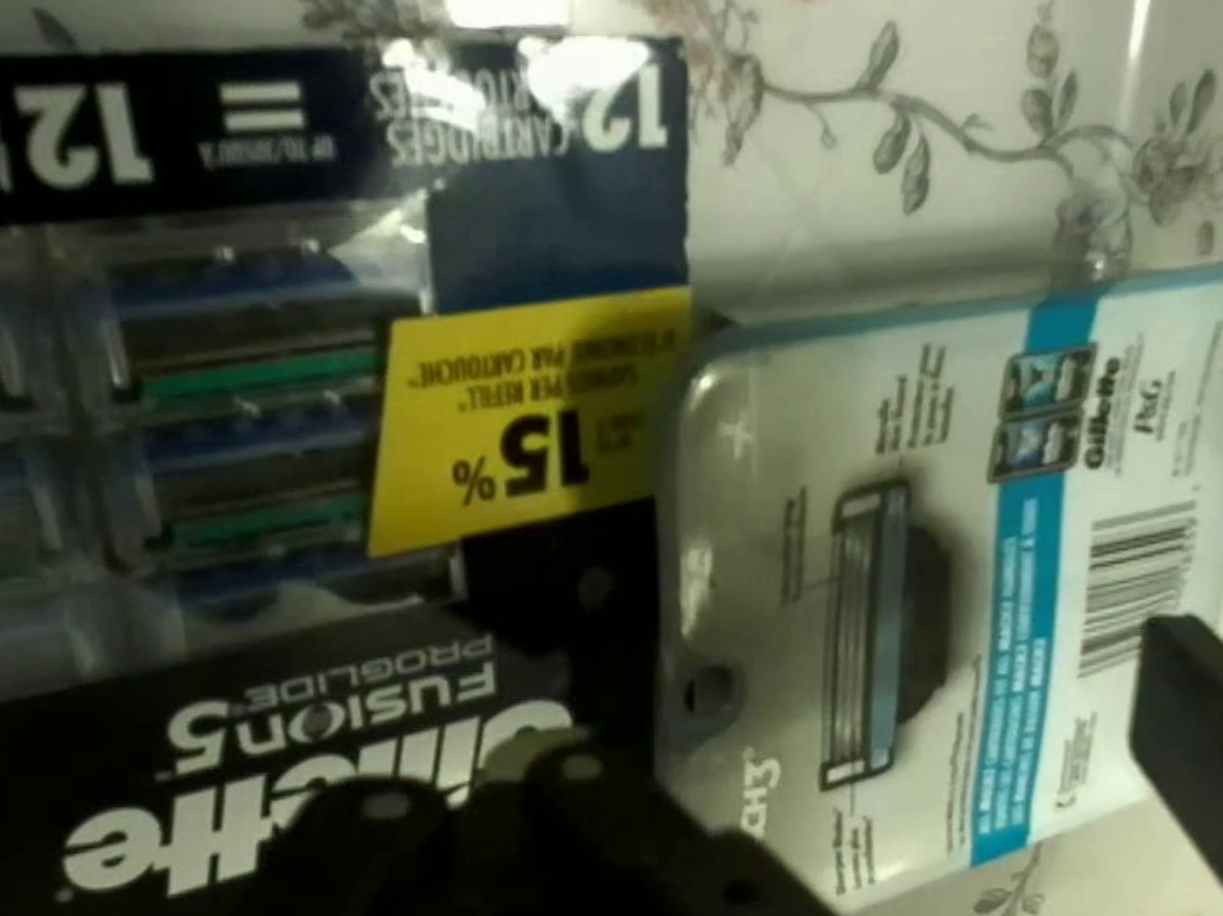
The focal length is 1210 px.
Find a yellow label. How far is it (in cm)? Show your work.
Location: (529, 381)
Edge pixels: (515, 307), (540, 519)
Span in the image = √((540 − 515)² + (519 − 307)²) = 213 px
Real span ≈ 2.9 cm
Distance from the camera = focal length × real span / span in the image = 1210 × 2.9 / 213 = 16.5 cm
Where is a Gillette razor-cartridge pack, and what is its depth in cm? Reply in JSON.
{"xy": [955, 476], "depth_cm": 16.5}
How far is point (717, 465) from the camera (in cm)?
14.5
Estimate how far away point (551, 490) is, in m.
0.164
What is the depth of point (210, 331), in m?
0.136
